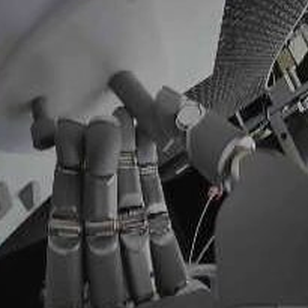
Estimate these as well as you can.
The point at x=29, y=93 is how far from the camera?
[A] 0.147 m [B] 0.061 m [C] 0.095 m [D] 0.040 m
=> C
As seen in the photo, which lies farther from the camera: the point at x=281, y=127 or the point at x=108, y=95?
[A] the point at x=281, y=127 [B] the point at x=108, y=95
=> A
Which object has the greater depth, the point at x=178, y=29 or the point at x=98, y=221?
[A] the point at x=98, y=221 [B] the point at x=178, y=29
=> B
Give me the range from the camera to the point at x=98, y=53.
[A] 0.063 m [B] 0.166 m [C] 0.039 m [D] 0.102 m
=> D
Please estimate how far the point at x=29, y=93 lies from the point at x=281, y=127.
[A] 0.579 m [B] 0.277 m [C] 1.209 m [D] 2.524 m
=> C
